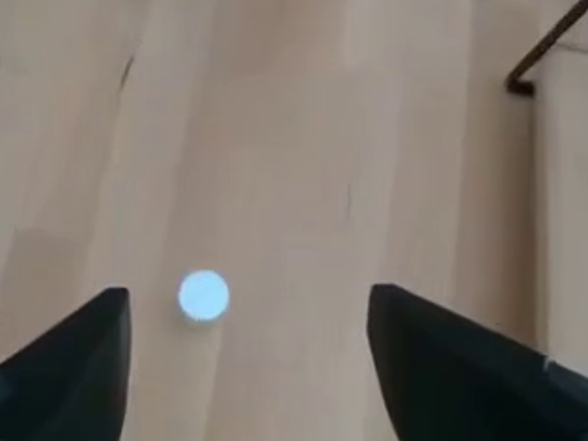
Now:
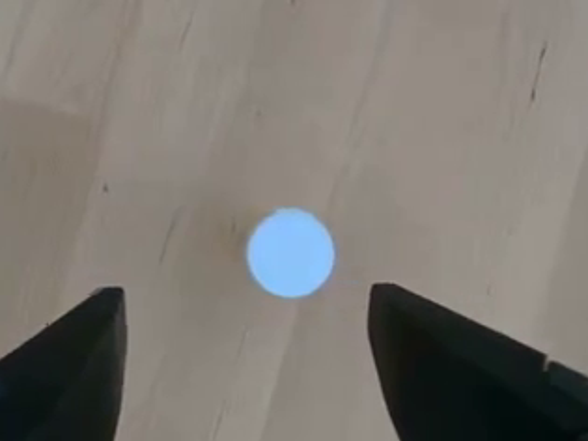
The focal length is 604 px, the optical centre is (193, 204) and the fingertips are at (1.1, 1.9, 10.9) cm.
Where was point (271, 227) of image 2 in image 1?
[191, 279]
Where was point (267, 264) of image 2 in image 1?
[191, 299]
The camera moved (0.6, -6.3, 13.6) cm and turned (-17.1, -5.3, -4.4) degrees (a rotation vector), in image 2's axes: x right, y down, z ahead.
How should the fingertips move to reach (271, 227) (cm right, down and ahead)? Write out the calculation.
In image 1: (191, 279)
Lens distortion: small
Without the rotation = (191, 279) rotated by (17.1, 5.3, 4.4) degrees = (249, 99)
Parallax in y = 99 - 227 = -128 px
Pixels from centre = 99 - 204 = -105 px
Depth = (focal length × move down - pixels from centre × move ahead) / parallax = (604 × (-6.3) - (-105) × 13.6) / (-128) = (-3805.2 - (-1428)) / (-128) = -2377.2 / (-128) = 18.6 cm
Right of the camera = (x - centre x) × depth / focal length = (271 - 193) × 18.6 / 604 = 2.4 cm
Down from the camera = (y - centre y) × depth / focal length = (227 - 204) × 18.6 / 604 = 0.7 cm
Offset = (right, down, depth) - fingertips = (2.4, 0.7, 18.6) - (1.1, 1.9, 10.9) = (1.3, -1.2, 7.7) cm
If I closed now, would that point be between the fingertips? no
